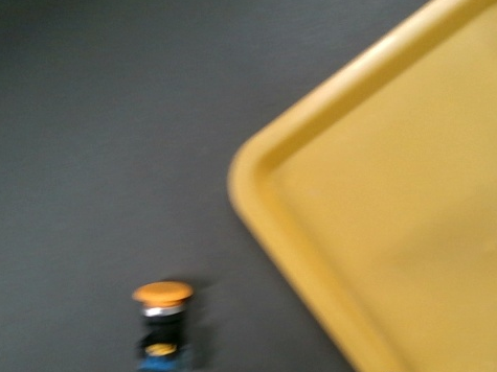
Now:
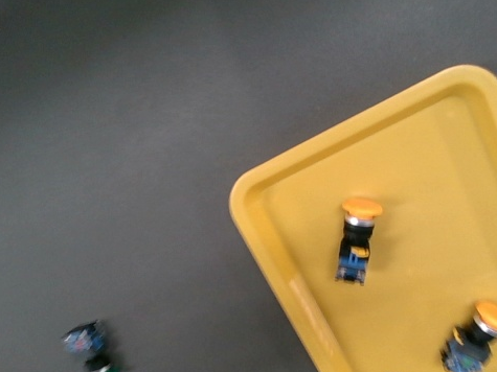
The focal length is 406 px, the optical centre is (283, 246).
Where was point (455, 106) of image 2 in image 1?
out of view
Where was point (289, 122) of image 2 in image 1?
[294, 75]
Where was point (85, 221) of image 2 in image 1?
[21, 269]
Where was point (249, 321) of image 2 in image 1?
[278, 370]
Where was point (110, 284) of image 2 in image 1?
[66, 358]
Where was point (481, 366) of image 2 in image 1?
out of view
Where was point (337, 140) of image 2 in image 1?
[370, 72]
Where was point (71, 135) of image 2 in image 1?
out of view
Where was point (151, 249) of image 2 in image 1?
[122, 291]
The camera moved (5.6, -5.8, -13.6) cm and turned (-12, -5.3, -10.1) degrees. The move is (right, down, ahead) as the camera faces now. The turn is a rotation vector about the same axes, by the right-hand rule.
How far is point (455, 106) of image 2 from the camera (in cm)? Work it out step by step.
Same point in image 1: out of view, so can't triangulate
Depth by eye ≈ 36.4 cm
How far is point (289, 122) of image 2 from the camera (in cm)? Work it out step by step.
Same point in image 1: (294, 75)
Lens distortion: small
Without the rotation = (294, 75) rotated by (12, 5.3, 10.1) degrees = (378, -30)
Disparity in y = -30 - 122 = -152 px
Pixels from centre = -30 - 246 = -276 px
Depth = (focal length · move down - pixels from centre · move ahead) / disparity = (406 · (-5.8) - (-276) · (-13.6)) / (-152) = (-2354.8 - 3753.6) / (-152) = -6108.4 / (-152) = 40.2 cm
